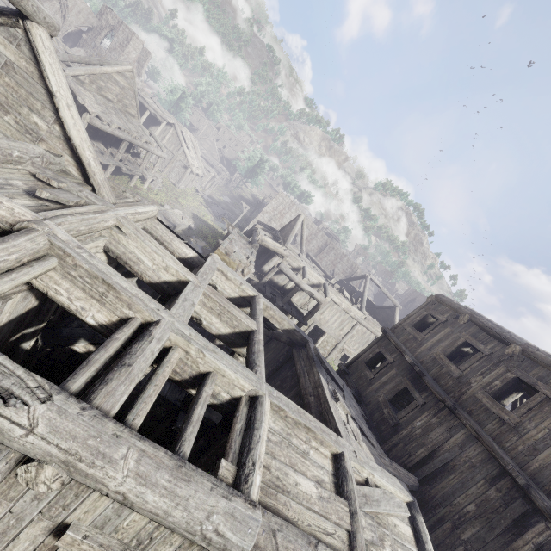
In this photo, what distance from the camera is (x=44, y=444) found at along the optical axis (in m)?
2.42

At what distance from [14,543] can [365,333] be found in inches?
962

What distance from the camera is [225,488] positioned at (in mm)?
3201

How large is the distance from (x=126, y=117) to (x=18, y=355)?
23.6 metres

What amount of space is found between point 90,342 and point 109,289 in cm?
365

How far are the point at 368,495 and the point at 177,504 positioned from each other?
4.14 metres

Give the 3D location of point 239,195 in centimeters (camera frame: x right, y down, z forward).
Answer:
(-937, -2088, 7225)

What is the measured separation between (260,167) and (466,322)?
65.8m

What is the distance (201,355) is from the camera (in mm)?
4754

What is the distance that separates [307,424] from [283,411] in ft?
1.92

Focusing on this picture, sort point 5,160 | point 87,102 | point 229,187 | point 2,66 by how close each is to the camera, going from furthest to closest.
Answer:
point 229,187 → point 87,102 → point 2,66 → point 5,160

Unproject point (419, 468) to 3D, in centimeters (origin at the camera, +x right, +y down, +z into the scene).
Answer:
(429, 575, 820)

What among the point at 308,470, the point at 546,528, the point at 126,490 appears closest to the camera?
the point at 126,490

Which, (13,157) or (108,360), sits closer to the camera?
(108,360)

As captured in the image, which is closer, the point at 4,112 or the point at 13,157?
the point at 13,157

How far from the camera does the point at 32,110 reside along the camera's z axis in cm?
664

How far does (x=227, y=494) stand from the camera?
3.15 metres

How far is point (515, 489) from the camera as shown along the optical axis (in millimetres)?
6434

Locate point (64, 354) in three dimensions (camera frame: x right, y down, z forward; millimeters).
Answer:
(-6725, 2506, 8766)

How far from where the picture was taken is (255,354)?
604 centimetres

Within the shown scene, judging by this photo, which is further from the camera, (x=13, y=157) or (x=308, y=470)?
(x=13, y=157)

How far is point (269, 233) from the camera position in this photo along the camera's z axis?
25578 mm

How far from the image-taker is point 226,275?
29.9 ft
